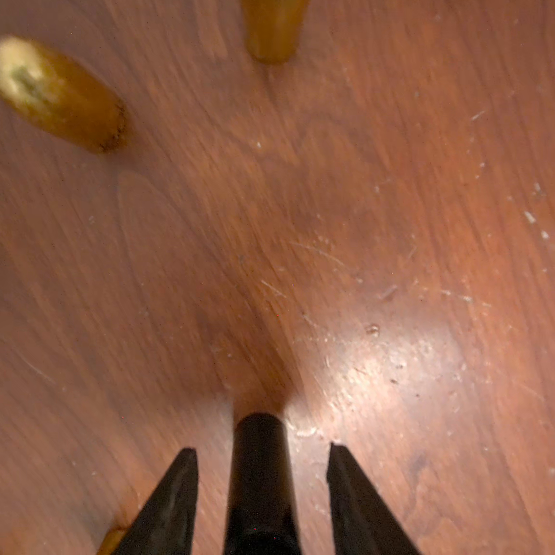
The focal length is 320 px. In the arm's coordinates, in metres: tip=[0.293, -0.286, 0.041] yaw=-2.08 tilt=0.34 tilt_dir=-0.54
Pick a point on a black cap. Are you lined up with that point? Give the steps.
Black cap: pixel (258, 478)
Where the gripper would land: (266, 427)
Gap right in the picture: about -0.002 m
Gap up in the picture: about -0.006 m
Picture right, in the arm's axes = (cos(yaw), sin(yaw)) = (cos(-2.08), sin(-2.08)) = (-0.487, -0.873)
Picture up, in the arm's axes = (-sin(yaw), cos(yaw)) = (0.873, -0.487)
Move = gap right * picture right + gap up * picture up = -0.002 * (-0.487, -0.873) + (-0.006) * (0.873, -0.487) = (-0.004, 0.005) m
Target = tip + move = (0.293, -0.286) + (-0.004, 0.005) = (0.289, -0.281) m
Distance to move = sqrt((-0.004)^2 + 0.005^2) = 0.006 m
Lined up (within 0.02 m)? 0.006 < 0.02, so yes
